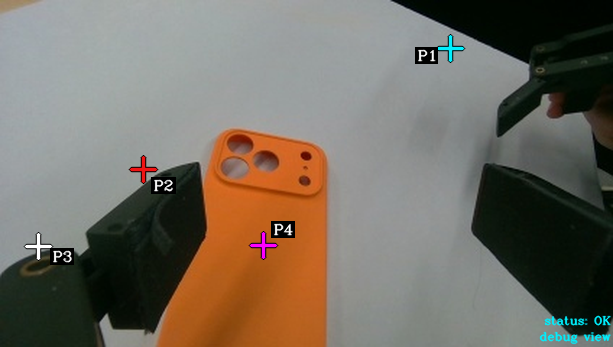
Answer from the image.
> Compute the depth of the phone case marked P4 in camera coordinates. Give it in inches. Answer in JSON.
{"result_in": 6.6}
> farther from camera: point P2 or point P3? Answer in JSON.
{"result": "point P2"}
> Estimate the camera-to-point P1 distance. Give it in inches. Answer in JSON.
{"result_in": 14.7}
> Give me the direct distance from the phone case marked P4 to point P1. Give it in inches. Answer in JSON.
{"result_in": 13.4}
